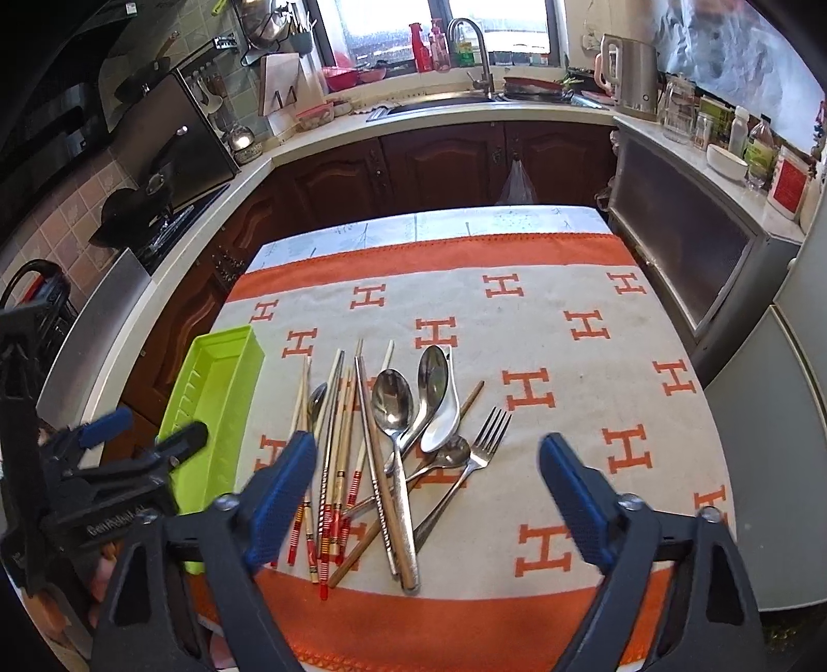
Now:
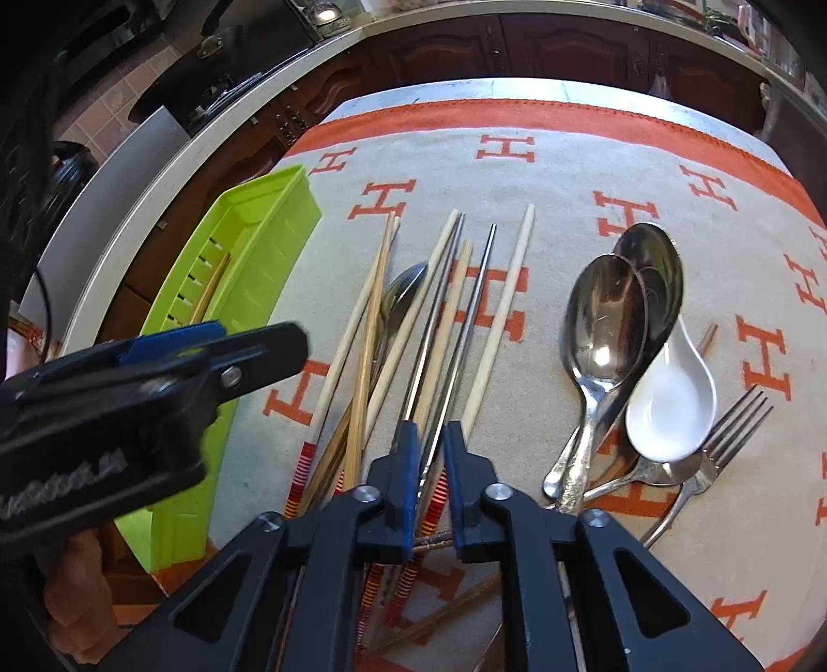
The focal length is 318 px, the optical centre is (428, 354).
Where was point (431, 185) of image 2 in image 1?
[326, 331]
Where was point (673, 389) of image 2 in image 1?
[448, 421]
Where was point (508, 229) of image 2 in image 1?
[367, 356]
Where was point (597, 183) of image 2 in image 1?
[419, 312]
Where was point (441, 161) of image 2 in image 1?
[330, 312]
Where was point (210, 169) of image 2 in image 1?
[171, 307]
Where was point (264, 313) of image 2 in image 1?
[243, 418]
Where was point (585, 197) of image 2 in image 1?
[410, 325]
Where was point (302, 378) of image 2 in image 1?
[272, 450]
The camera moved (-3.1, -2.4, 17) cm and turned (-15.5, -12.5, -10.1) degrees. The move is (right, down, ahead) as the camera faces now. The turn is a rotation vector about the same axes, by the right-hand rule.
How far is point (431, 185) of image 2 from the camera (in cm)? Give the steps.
In image 1: (326, 331)
Lens distortion: too large to triangulate
Depth ≈ 21.0 cm
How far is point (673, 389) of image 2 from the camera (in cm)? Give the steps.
In image 1: (448, 421)
Lens distortion: too large to triangulate
Depth ≈ 10.6 cm
